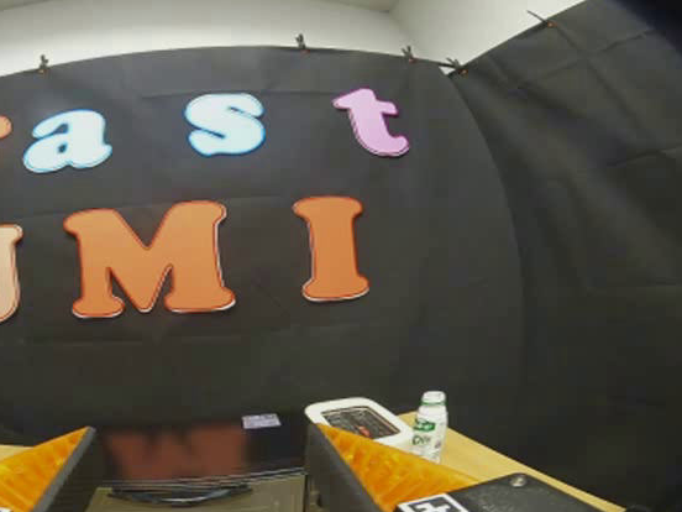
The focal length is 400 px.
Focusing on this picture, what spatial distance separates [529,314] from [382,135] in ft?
2.266

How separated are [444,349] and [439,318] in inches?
3.68

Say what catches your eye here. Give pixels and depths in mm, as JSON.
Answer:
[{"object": "handle", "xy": [182, 496], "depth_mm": 332}, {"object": "small bottle", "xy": [428, 426], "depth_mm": 590}, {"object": "white appliance", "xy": [362, 421], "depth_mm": 596}]

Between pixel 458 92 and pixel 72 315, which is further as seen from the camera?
pixel 458 92

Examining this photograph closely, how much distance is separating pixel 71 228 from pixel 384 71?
3.346 ft

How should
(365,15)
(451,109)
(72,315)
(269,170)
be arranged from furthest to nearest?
1. (365,15)
2. (451,109)
3. (269,170)
4. (72,315)

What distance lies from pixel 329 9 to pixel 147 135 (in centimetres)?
131.4

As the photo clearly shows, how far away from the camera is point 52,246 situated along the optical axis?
76.0 cm

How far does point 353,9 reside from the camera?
1.639m

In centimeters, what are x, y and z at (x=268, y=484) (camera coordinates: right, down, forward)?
(-6.2, 29.6, 38.8)

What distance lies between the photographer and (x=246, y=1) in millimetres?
1417

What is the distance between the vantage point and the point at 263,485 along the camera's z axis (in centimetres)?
38.7

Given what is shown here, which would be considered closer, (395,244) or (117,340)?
(117,340)

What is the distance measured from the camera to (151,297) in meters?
0.826

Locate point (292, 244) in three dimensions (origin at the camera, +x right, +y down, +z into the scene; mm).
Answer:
(-113, -31, 944)

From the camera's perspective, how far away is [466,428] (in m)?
1.030

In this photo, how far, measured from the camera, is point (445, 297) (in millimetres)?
1040

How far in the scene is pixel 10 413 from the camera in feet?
2.202
